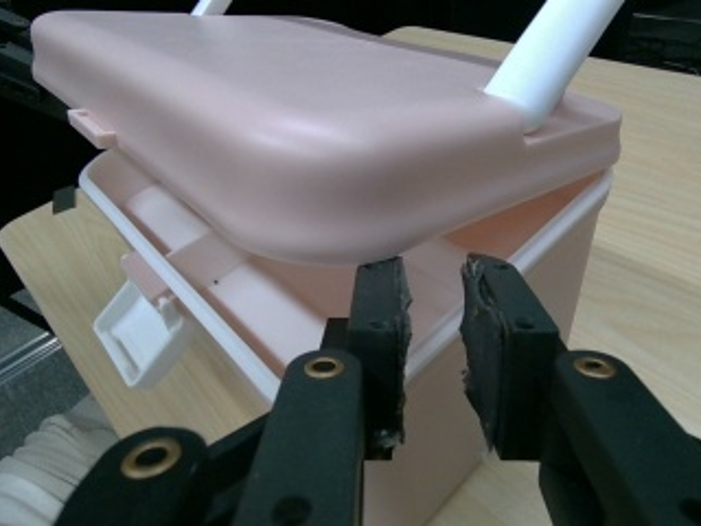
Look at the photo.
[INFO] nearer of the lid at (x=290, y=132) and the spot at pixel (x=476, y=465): The lid at (x=290, y=132)
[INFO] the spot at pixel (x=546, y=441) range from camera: 73 millimetres
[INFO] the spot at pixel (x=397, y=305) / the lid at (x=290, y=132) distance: 38 millimetres
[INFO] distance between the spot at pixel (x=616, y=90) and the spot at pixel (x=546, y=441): 509 millimetres
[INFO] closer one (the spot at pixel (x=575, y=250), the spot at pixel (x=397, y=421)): The spot at pixel (x=397, y=421)
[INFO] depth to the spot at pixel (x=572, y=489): 66 millimetres
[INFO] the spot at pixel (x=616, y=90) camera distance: 469 millimetres
